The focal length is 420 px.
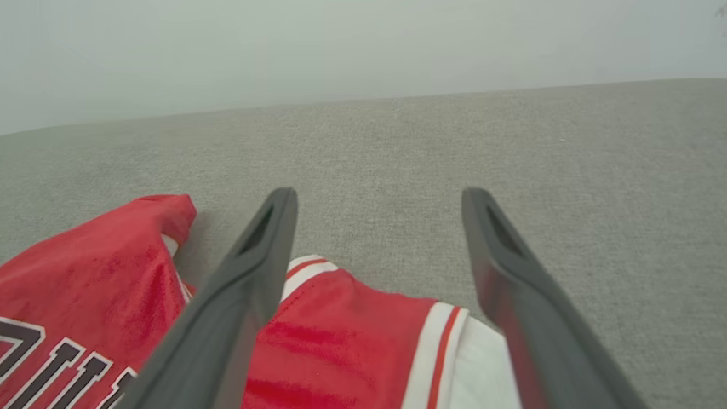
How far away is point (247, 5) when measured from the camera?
0.576 metres

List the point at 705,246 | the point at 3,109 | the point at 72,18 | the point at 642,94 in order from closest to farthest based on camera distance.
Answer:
the point at 705,246
the point at 642,94
the point at 72,18
the point at 3,109

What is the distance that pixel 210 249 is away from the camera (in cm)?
30.5

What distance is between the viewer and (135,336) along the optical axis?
0.221 m

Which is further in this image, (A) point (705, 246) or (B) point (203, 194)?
(B) point (203, 194)

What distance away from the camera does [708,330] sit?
20.7 centimetres

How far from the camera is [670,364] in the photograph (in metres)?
0.198

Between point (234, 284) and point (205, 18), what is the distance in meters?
0.629

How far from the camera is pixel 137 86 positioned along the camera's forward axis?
69.6cm

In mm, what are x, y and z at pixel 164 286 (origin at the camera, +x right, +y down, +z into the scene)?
(-109, 45, 233)

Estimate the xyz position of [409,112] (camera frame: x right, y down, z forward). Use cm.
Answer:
(4.8, -9.6, 42.7)

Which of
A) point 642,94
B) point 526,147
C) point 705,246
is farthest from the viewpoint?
point 642,94

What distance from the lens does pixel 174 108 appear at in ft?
2.341

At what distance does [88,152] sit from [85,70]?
0.318m

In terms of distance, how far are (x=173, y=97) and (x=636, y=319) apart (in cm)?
71.5

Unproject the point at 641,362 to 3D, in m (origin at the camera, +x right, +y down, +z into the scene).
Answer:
(0.135, 0.077, 0.200)

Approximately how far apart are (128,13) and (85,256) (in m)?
0.535

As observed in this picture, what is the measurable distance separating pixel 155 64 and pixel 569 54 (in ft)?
2.076

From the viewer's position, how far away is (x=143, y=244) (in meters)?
0.242

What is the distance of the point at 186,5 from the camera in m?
0.590

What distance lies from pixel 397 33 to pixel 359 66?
0.245 feet

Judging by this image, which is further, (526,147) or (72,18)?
(72,18)
